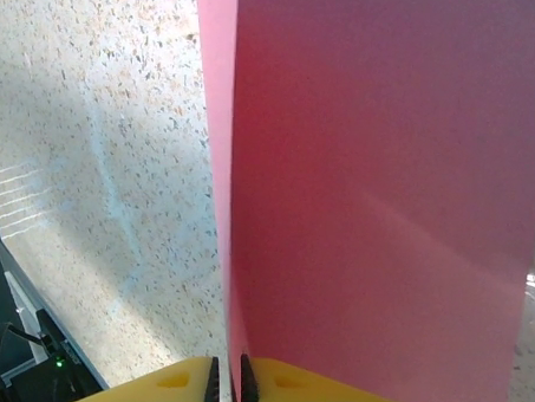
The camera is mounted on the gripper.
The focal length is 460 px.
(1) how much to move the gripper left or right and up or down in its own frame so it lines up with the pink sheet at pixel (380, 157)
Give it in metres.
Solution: right 0.035 metres, then up 0.035 metres
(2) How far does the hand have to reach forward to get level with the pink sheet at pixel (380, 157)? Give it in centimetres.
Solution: about 3.3 centimetres
